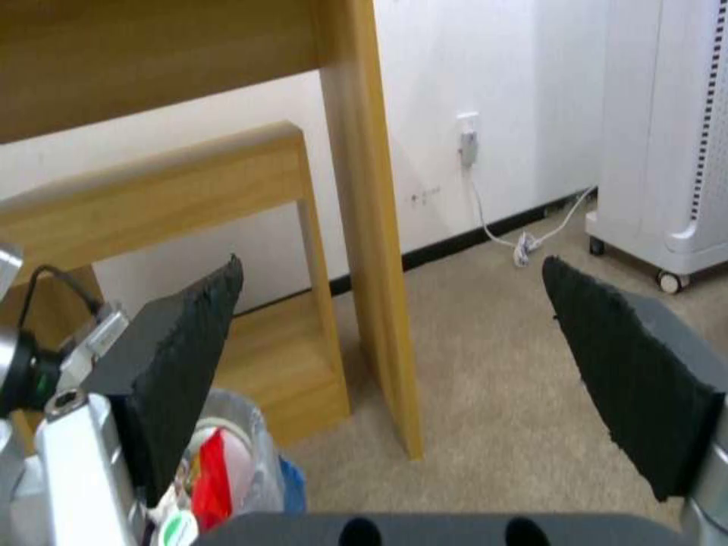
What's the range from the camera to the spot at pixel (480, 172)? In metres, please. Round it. 1.36 m
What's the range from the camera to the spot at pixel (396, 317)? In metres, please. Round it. 0.62 m
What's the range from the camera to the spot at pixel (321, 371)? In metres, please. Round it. 0.81 m
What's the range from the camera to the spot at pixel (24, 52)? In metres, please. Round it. 0.68 m
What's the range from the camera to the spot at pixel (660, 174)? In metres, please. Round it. 0.88 m
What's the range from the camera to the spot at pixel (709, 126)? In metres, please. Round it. 0.79 m
